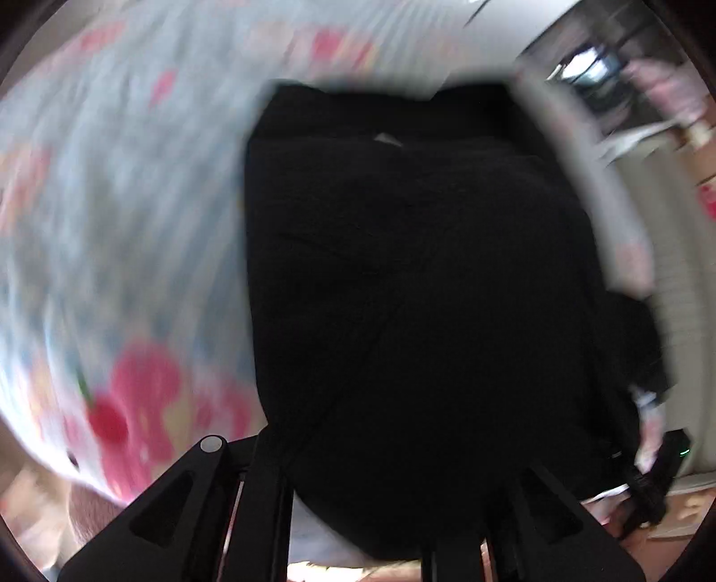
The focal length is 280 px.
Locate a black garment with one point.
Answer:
(415, 278)

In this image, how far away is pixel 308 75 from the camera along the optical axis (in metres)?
0.258

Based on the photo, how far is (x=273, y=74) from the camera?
240mm

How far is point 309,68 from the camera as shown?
260 mm
